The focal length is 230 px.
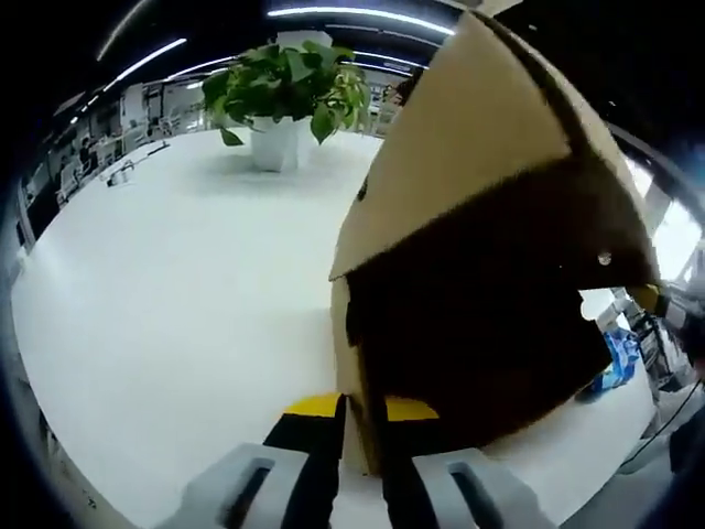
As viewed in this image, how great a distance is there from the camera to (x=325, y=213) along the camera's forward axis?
1.139 ft

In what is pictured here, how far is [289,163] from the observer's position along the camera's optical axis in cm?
42.9

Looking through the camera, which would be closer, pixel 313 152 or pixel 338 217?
pixel 338 217

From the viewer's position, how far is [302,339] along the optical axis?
0.664 feet

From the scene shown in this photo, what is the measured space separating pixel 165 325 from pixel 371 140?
35.35 inches

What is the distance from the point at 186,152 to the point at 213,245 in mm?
610

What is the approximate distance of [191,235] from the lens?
262mm

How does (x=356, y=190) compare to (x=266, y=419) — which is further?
(x=356, y=190)

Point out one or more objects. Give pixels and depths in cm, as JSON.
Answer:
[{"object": "white tabletop", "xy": [165, 287], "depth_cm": 19.9}]

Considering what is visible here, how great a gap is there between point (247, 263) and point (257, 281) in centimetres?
3.3

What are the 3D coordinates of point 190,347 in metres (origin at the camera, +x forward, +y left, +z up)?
(0.167, 0.162, -0.057)

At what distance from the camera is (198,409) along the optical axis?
0.135 m

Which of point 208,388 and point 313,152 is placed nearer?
point 208,388

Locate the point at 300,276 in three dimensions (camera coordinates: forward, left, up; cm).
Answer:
(25.3, 7.1, 1.2)

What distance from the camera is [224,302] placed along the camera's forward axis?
0.208 meters

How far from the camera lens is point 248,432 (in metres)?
0.136

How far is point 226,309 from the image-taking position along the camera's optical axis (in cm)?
20.4
